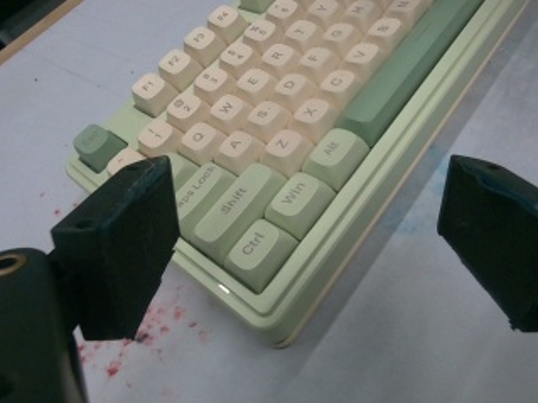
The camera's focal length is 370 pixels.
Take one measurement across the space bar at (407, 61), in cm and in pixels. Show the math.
Physical size ≈ 1.8 cm
Edges: (393, 50), (425, 75)
Size in pixels = √((425 - 393)² + (75 - 50)²) = 41 px
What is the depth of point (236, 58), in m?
0.18
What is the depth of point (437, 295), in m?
0.13
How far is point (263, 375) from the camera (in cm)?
13.0
